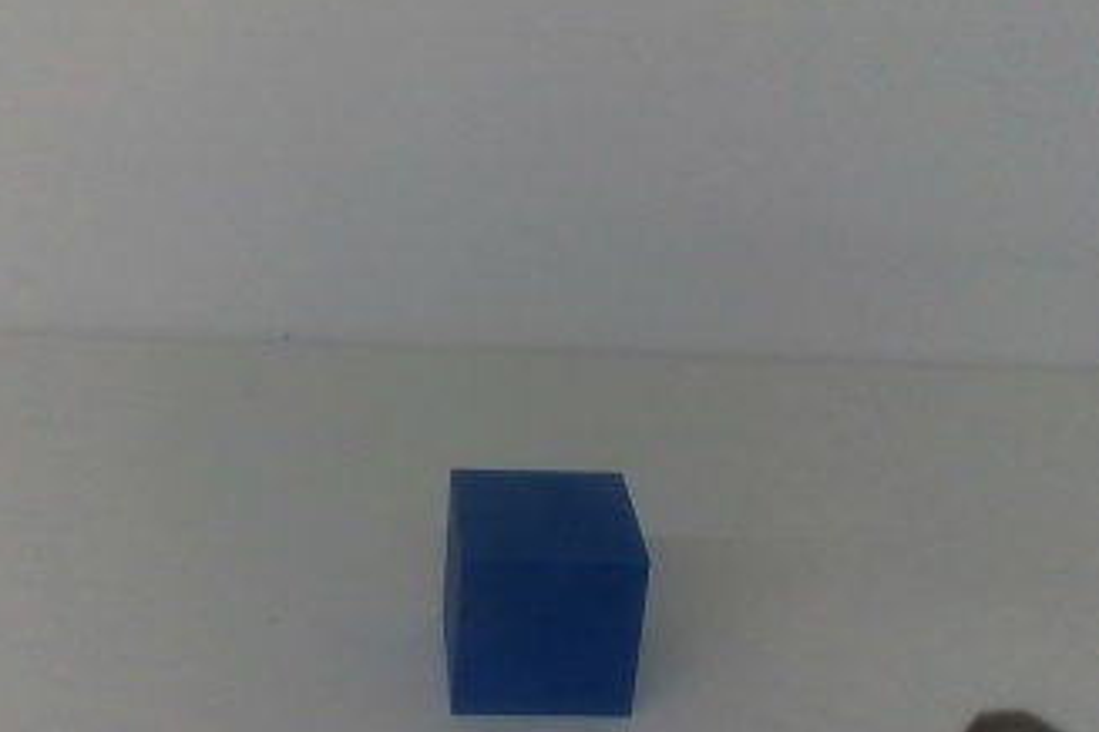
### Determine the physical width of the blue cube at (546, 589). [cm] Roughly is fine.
The span of the blue cube at (546, 589) from edge to edge is 5 centimeters.

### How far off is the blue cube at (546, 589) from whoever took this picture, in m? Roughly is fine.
The blue cube at (546, 589) has a depth from the camera of 0.39 meters.

